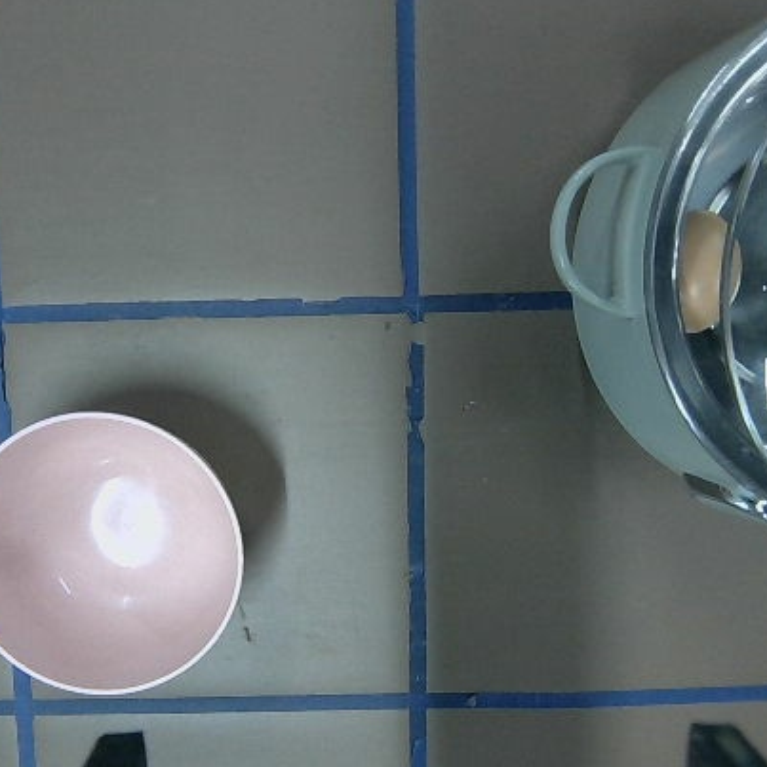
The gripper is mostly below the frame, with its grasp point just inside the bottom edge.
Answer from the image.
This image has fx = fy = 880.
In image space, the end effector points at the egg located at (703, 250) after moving up.
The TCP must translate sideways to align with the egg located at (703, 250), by 15.7cm right.
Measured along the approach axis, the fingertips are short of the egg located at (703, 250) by 27.5cm.
